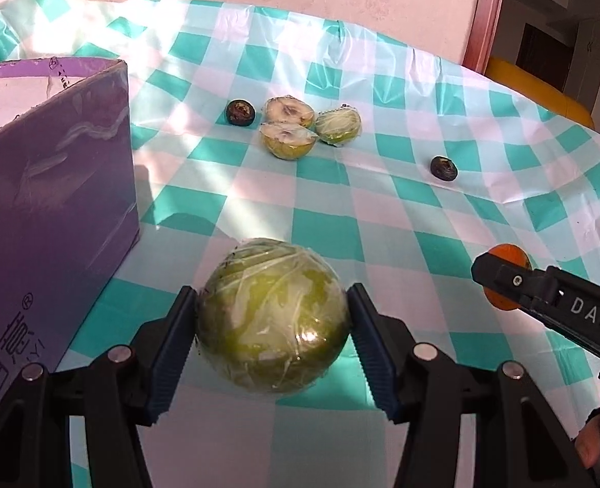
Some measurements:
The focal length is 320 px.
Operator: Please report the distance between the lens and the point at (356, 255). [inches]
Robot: 9.3 inches.
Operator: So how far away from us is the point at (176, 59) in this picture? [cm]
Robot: 38.4 centimeters.
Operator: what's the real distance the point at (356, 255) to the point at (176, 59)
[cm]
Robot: 38.8 centimeters.
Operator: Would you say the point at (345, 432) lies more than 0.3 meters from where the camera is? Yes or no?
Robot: No.
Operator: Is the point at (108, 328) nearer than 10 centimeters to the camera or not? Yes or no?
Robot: No.
